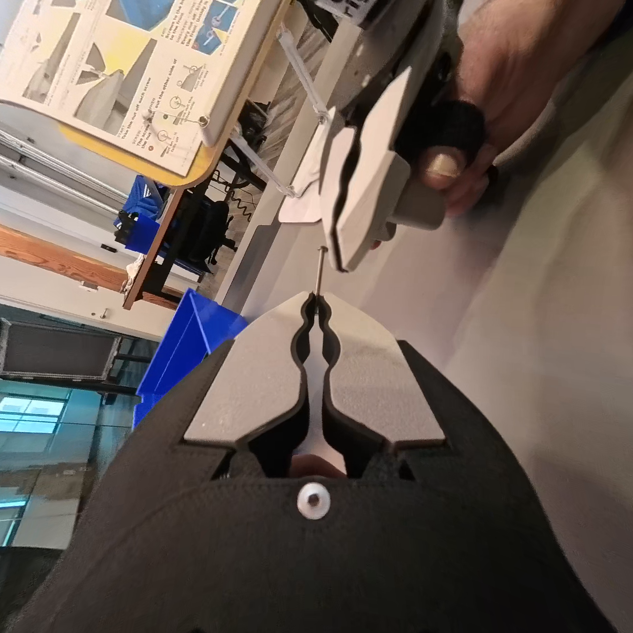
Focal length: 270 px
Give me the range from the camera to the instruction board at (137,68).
33 cm

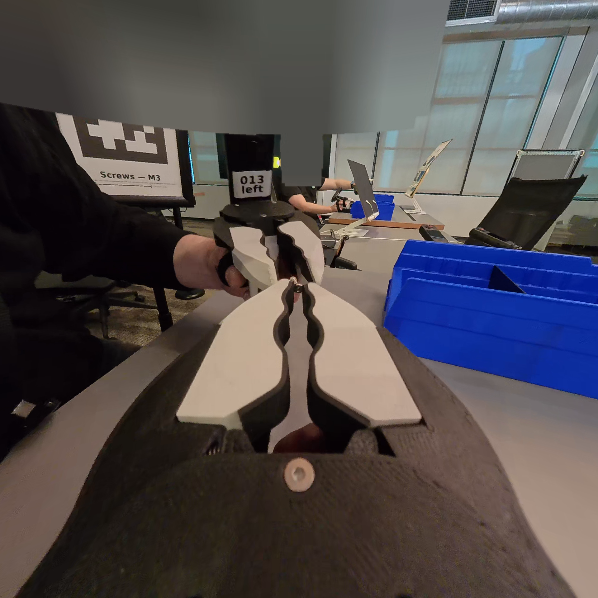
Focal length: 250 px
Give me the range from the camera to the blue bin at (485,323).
25 cm

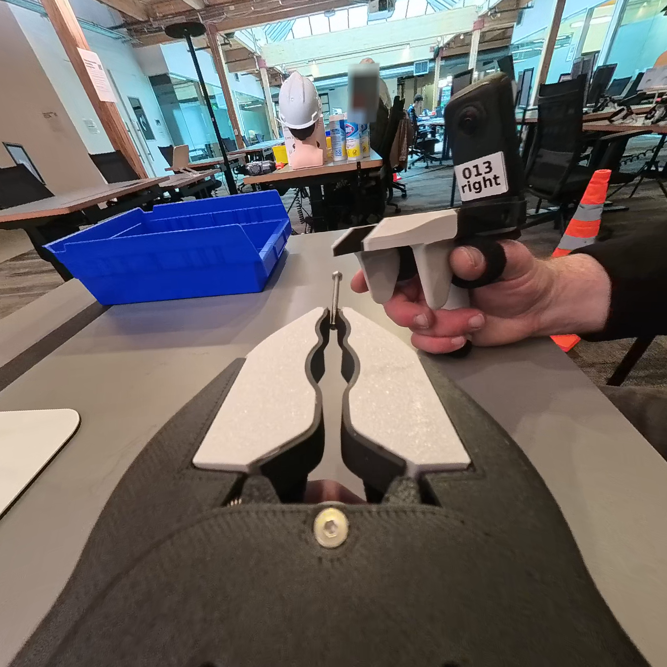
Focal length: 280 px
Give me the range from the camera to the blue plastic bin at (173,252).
37 cm

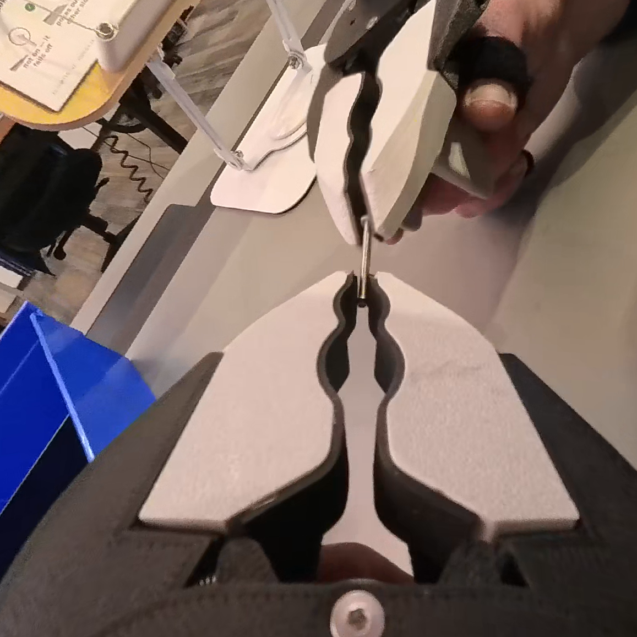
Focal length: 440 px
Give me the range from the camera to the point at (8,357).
42 cm

